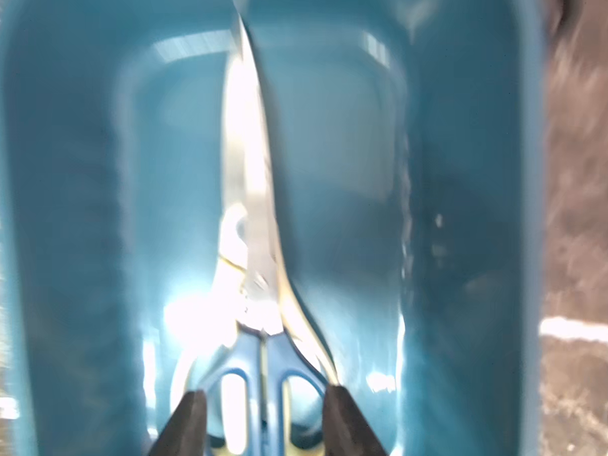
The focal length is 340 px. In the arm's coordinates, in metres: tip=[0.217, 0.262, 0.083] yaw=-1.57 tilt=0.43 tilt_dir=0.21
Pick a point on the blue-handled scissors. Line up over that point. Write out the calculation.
Blue-handled scissors: at (266, 359)
Where the gripper would land: (273, 320)
Error right in the image: about -0.004 m
Error up in the image: about -0.019 m
Image right, in the arm's axes = (cos(yaw), sin(yaw)) = (cos(-1.57), sin(-1.57)) = (0.001, -1.000)
Image up, in the arm's axes = (-sin(yaw), cos(yaw)) = (1.000, 0.001)
Move = error right * image right + error up * image up = -0.004 * (0.001, -1.000) + (-0.019) * (1.000, 0.001) = (-0.019, 0.004) m
Target = tip + move = (0.217, 0.262) + (-0.019, 0.004) = (0.198, 0.266) m
Distance to move = sqrt((-0.019)^2 + 0.004^2) = 0.019 m
Lined up already (within 0.02 m)? 0.019 < 0.02, so yes
